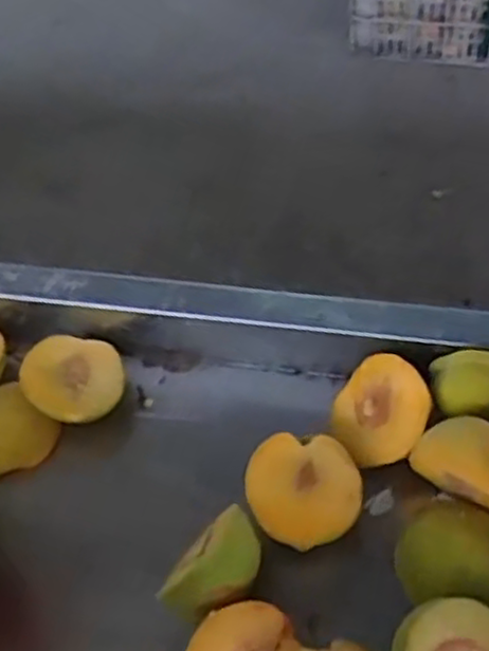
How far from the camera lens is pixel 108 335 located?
50.4 centimetres

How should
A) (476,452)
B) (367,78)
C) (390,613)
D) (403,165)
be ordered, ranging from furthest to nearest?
1. (367,78)
2. (403,165)
3. (390,613)
4. (476,452)

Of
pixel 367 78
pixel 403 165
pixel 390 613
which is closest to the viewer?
pixel 390 613

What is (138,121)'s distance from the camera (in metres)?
1.348

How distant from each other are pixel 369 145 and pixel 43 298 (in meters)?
0.832

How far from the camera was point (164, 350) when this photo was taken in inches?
19.67

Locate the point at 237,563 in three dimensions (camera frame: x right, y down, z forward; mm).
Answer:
(-3, 120, 378)

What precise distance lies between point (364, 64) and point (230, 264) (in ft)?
1.573

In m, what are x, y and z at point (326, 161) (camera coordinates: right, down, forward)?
(0.137, -0.272, 1.212)

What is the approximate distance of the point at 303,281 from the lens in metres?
1.133

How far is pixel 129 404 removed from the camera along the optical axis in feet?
1.615

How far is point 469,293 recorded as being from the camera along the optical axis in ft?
3.413

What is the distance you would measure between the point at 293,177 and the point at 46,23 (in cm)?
87.3

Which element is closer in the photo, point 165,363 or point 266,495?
point 266,495

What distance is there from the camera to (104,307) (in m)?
0.478

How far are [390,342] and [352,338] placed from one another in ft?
0.073

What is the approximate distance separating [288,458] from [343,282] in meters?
0.739

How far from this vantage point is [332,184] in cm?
122.3

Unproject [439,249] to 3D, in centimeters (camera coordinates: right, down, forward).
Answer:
(29.2, -11.3, 108.7)

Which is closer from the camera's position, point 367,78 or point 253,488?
point 253,488

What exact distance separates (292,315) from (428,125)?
38.46 inches

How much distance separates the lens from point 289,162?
122.8 centimetres

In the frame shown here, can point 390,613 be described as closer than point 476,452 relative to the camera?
No
